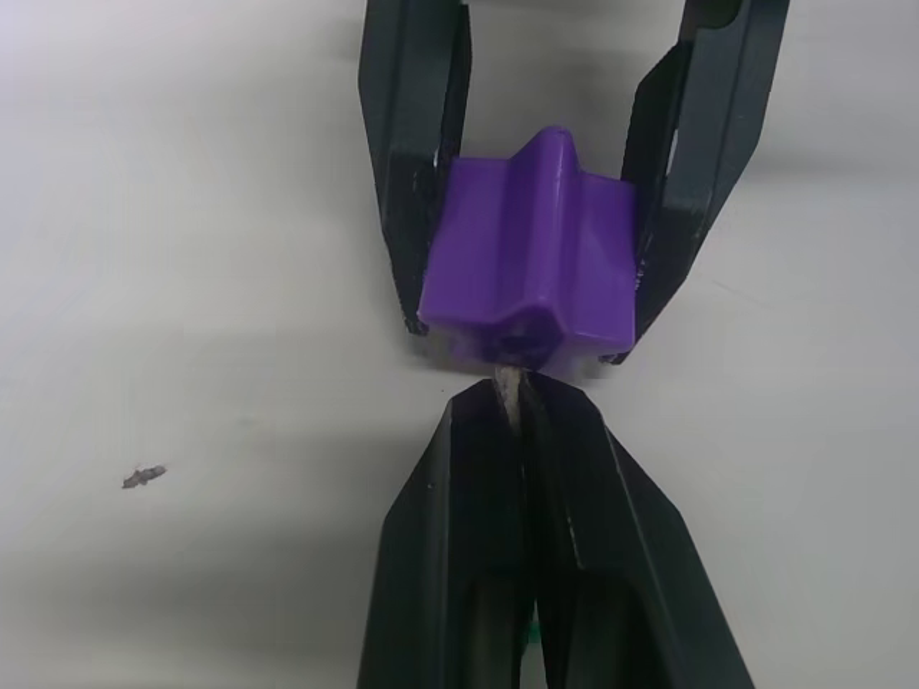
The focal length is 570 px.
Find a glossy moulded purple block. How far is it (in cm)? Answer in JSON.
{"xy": [527, 264], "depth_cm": 7.8}
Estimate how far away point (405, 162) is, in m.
0.082
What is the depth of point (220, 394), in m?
0.104
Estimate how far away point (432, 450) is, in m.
0.082
